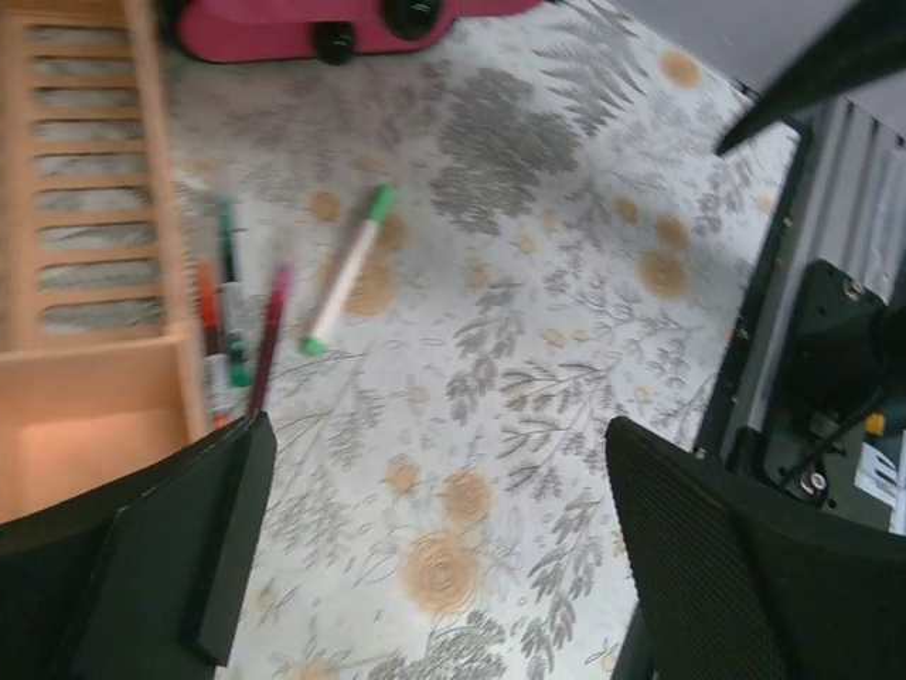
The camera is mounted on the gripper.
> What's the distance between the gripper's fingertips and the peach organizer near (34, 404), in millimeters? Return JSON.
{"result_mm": 209}
